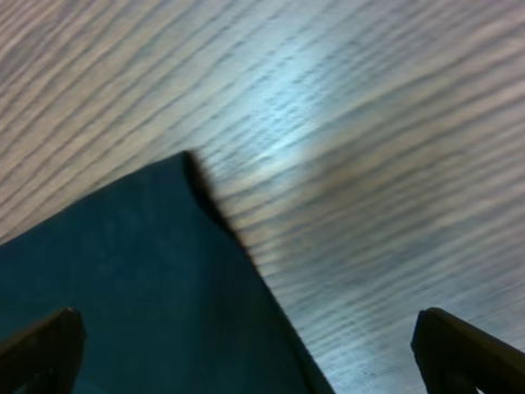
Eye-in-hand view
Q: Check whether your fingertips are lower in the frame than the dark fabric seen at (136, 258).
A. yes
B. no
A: A.
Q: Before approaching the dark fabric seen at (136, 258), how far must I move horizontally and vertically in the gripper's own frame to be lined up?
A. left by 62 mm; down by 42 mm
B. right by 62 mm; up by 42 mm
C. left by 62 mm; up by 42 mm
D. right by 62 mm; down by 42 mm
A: A.
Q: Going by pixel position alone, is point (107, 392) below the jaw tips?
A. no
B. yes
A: B.
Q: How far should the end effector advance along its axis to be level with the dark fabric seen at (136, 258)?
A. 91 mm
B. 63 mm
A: A.
